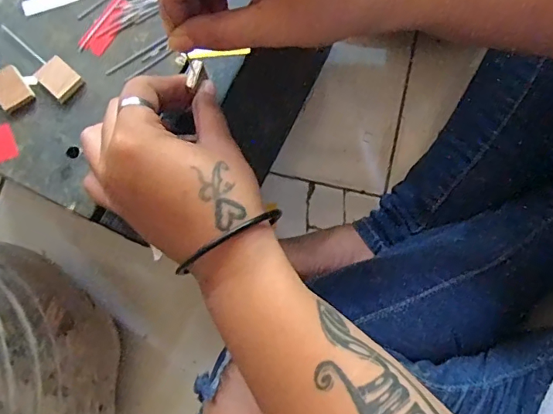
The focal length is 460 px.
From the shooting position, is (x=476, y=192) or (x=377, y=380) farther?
(x=476, y=192)

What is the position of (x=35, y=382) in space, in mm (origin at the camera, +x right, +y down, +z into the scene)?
(-155, 114, 309)

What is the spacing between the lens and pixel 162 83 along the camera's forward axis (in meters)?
0.252

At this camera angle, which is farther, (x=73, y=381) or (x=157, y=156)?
(x=73, y=381)

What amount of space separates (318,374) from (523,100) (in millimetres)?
285

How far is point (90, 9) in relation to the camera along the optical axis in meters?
0.310

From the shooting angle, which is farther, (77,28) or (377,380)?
(77,28)

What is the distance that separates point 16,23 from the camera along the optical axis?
0.309 metres

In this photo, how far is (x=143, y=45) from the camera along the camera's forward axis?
303mm

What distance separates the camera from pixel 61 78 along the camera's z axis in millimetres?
297

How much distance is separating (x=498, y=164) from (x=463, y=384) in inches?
7.62

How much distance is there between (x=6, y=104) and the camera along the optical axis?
0.967ft

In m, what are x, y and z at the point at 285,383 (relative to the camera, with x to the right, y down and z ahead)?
(0.005, 0.083, 0.215)

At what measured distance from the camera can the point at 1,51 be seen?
306mm

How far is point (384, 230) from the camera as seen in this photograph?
0.412 meters

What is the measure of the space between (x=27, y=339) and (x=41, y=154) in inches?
4.90

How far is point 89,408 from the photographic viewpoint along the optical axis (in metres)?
0.355

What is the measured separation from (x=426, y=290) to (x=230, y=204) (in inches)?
6.25

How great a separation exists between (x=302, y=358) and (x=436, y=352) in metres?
0.131

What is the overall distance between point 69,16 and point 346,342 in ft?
0.882

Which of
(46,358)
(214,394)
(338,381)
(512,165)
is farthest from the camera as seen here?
(512,165)

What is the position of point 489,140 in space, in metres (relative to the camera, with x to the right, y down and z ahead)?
(0.182, -0.057, 0.379)

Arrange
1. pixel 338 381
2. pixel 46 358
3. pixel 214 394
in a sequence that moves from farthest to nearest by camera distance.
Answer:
1. pixel 46 358
2. pixel 214 394
3. pixel 338 381
